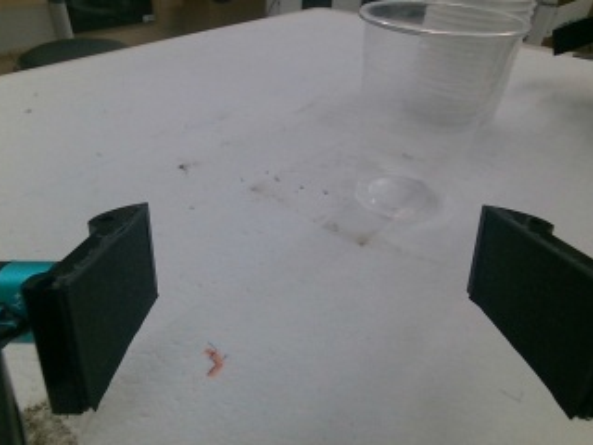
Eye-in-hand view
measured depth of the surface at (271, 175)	24.3 centimeters.
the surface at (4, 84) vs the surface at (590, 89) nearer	The surface at (4, 84).
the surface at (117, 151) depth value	25.6 centimeters.
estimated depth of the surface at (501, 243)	9.5 centimeters.
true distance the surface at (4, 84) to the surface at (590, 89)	54.7 centimeters.
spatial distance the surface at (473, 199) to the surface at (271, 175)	11.8 centimeters.
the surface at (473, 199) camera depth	23.6 centimeters.
